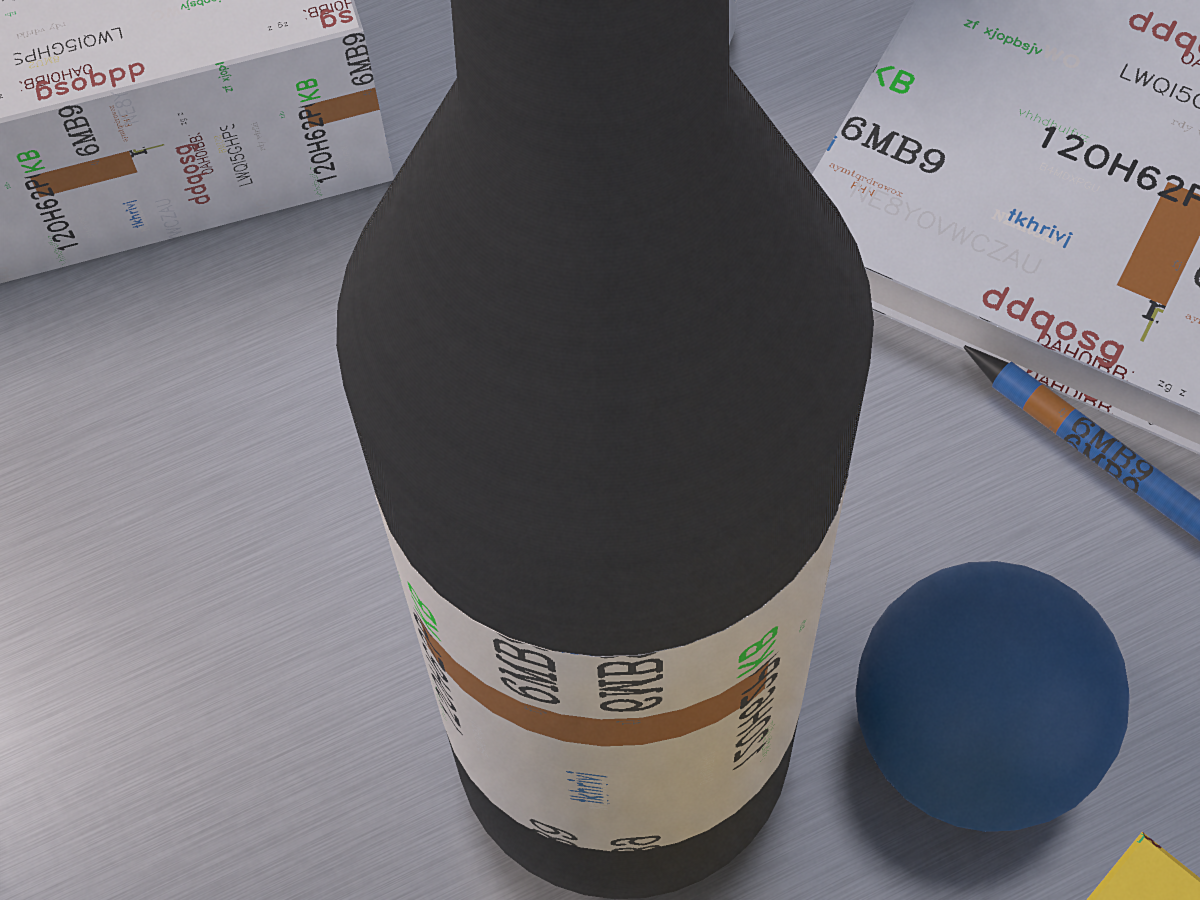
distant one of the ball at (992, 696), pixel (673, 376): ball at (992, 696)
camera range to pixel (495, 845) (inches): 17
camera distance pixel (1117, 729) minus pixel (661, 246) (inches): 7
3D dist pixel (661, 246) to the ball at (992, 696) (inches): 7
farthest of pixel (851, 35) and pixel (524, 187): pixel (851, 35)
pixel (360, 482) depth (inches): 19
